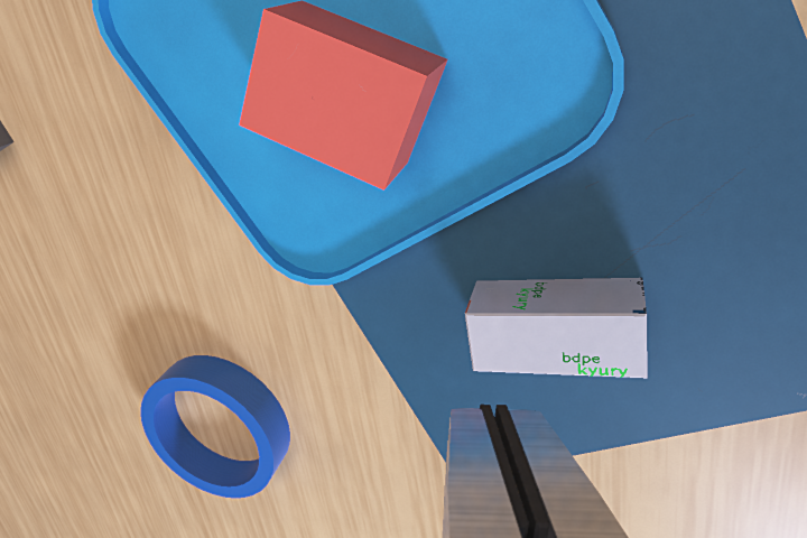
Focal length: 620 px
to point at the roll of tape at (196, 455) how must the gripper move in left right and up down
124 millimetres left and 231 millimetres down.

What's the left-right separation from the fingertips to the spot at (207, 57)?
89 millimetres left.

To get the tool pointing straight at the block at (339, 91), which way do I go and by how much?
26 millimetres left and 23 millimetres up.

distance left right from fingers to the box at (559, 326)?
65 millimetres right.

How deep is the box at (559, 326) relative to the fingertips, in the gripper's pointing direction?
149 millimetres.

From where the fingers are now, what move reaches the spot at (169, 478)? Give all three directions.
153 millimetres left, 274 millimetres down and 275 millimetres forward.

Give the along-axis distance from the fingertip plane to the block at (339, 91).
168 millimetres.

